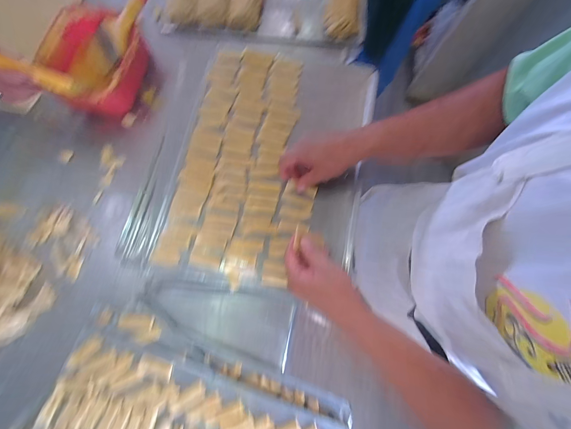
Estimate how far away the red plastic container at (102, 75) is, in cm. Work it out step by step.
Edge pixels: (34, 61), (149, 61)
Actual size ≈ 22.4 cm
Size in pixels = 149 - 34 = 115 px
Focal length ≈ 250 px
Depth = focal length · actual size / size in pixels = 250 · 22.4 / 115 = 48.7 cm
